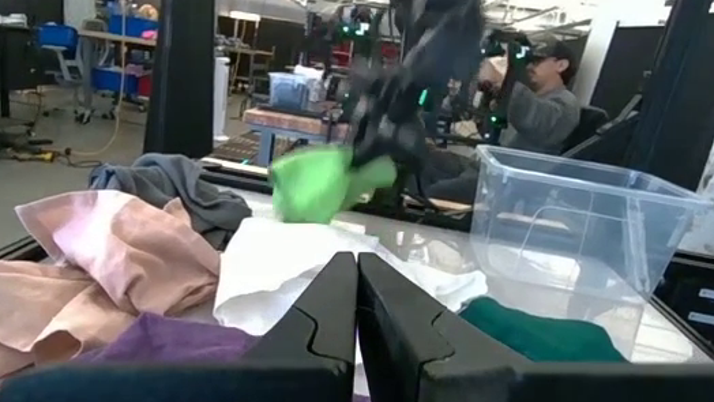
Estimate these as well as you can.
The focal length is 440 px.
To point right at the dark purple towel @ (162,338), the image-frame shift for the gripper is down.
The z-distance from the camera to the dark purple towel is 29 cm.
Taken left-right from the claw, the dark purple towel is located 11 cm left.
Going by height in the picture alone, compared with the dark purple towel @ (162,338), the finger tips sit higher.
